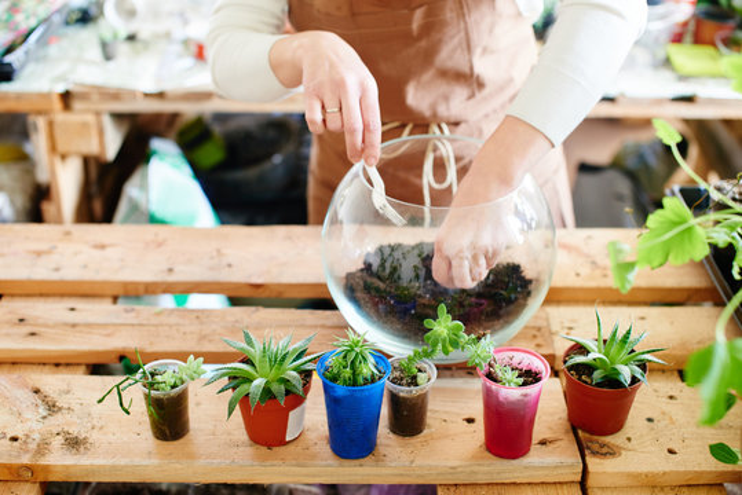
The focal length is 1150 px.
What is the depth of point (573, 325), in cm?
126.6
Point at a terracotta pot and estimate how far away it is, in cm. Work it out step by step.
Position in the image: (596, 404)
Edges: (565, 384), (625, 421)
Size in the image = sqrt((625 - 565)**2 + (421 - 384)**2) = 70 px
Actual size ~ 6.7 cm
Distance from the camera = focal length * actual size / size in the image = 1150 * 6.7 / 70 = 110.1 cm
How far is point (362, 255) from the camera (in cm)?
119.1
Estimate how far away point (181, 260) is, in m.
1.366
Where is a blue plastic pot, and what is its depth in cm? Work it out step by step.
Position in the image: (353, 411)
Edges: (351, 458), (375, 354)
Size in the image = sqrt((375 - 351)**2 + (458 - 354)**2) = 107 px
Actual size ~ 9.9 cm
Distance from the camera = focal length * actual size / size in the image = 1150 * 9.9 / 107 = 106.4 cm
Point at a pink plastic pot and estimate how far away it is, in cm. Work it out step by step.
Position in the image: (512, 404)
Edges: (503, 457), (521, 348)
Size in the image = sqrt((521 - 503)**2 + (457 - 348)**2) = 110 px
Actual size ~ 10.3 cm
Distance from the camera = focal length * actual size / size in the image = 1150 * 10.3 / 110 = 107.7 cm
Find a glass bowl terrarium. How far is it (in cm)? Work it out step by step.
Position in the image: (408, 237)
Edges: (322, 228), (551, 270)
Size in the image = sqrt((551 - 322)**2 + (270 - 228)**2) = 233 px
Actual size ~ 23.8 cm
Distance from the camera = focal length * actual size / size in the image = 1150 * 23.8 / 233 = 117.5 cm
